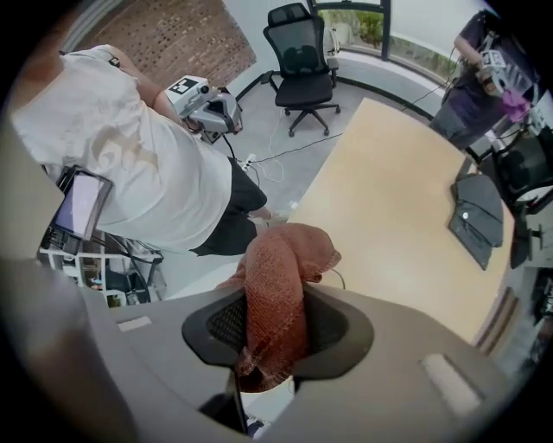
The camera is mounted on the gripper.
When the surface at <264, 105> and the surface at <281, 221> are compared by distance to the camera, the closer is the surface at <281, 221>.
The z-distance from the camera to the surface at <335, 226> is 367 mm.
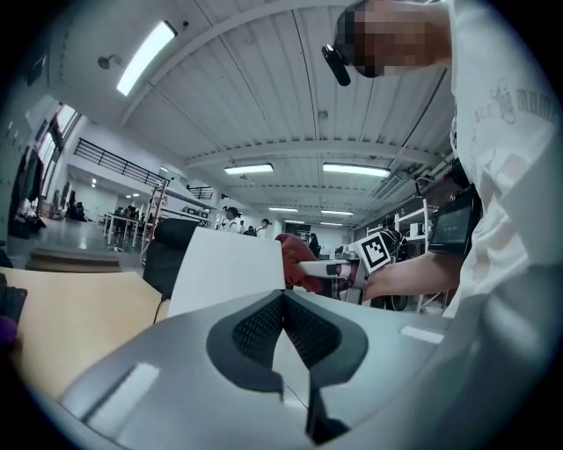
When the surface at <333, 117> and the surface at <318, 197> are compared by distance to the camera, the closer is the surface at <333, 117>.
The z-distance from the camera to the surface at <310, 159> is 2590 mm.
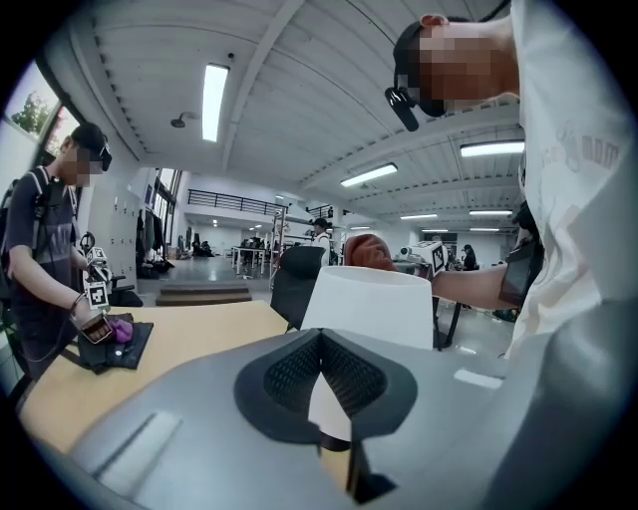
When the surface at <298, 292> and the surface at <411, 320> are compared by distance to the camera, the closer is the surface at <411, 320>.
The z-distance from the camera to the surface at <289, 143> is 2158 mm.
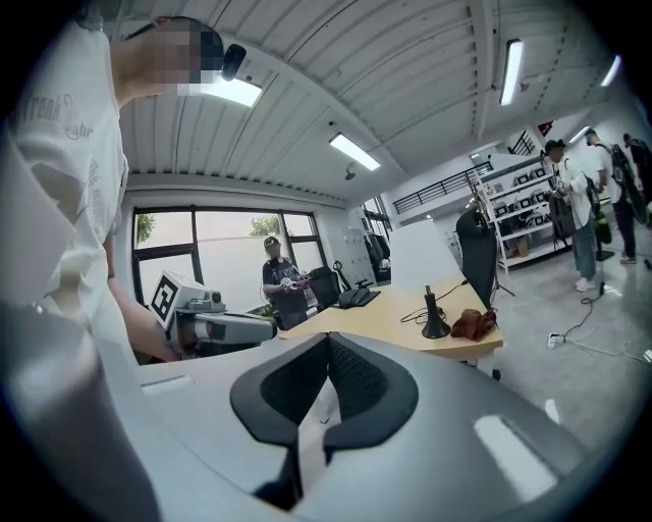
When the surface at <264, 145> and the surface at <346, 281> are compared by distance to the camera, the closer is the surface at <264, 145>.
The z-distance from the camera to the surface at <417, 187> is 5112 mm.
